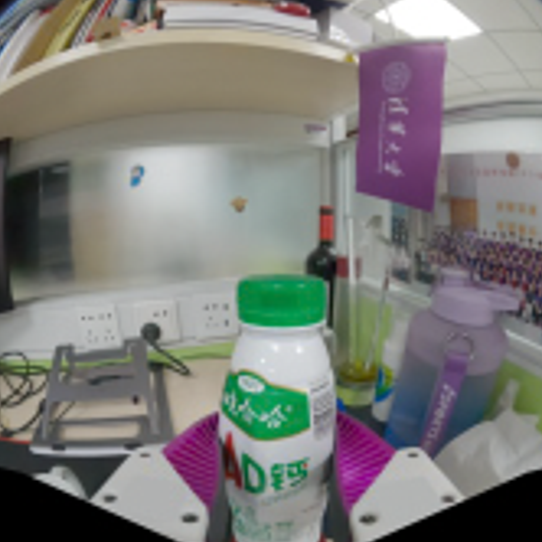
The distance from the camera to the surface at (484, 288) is 8.3 inches.
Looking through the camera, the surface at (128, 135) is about 17.2 inches away.
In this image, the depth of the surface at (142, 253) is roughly 19.7 inches.
